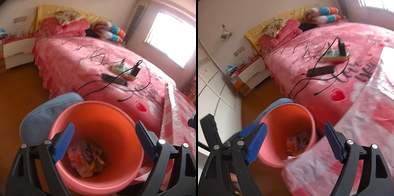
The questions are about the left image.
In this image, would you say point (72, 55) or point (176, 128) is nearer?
point (176, 128)

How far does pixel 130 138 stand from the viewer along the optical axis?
22.8cm

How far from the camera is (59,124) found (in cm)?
17.2

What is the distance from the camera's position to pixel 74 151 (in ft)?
0.959

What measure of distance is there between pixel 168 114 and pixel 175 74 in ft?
8.642

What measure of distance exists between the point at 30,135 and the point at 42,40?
110.7cm

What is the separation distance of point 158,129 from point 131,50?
9.662ft

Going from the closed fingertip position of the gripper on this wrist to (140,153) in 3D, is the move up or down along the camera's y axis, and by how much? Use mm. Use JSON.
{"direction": "down", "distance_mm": 94}

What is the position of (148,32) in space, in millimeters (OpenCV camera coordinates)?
(1492, -1991, 1952)

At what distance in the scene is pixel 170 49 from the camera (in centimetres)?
177.0

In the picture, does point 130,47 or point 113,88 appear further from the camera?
point 130,47

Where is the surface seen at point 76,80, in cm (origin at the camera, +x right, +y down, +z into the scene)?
(-10.0, -8.3, 41.8)

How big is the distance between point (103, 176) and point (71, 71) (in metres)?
0.476

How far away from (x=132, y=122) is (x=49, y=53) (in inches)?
29.25

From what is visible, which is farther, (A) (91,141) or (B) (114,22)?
(B) (114,22)

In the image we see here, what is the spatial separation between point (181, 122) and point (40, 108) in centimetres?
40.7

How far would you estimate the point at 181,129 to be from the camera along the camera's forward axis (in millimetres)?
162

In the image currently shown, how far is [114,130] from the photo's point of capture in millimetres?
272

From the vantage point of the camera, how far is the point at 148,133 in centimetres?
8.0

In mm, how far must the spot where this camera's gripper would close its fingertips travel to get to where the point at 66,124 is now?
112

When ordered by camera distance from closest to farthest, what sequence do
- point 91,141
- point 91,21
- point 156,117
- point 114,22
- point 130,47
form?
1. point 156,117
2. point 91,141
3. point 91,21
4. point 114,22
5. point 130,47

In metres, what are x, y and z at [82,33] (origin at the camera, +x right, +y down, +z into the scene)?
(-0.278, -1.048, 1.226)

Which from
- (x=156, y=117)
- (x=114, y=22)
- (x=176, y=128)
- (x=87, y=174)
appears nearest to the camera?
(x=176, y=128)

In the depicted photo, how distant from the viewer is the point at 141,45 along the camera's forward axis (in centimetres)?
227.5

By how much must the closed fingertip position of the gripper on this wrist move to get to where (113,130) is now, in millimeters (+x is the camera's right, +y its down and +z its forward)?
(38, 67, 145)

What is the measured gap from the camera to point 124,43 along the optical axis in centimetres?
241.6

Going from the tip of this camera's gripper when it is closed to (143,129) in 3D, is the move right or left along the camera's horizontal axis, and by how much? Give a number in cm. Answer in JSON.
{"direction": "right", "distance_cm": 4.1}
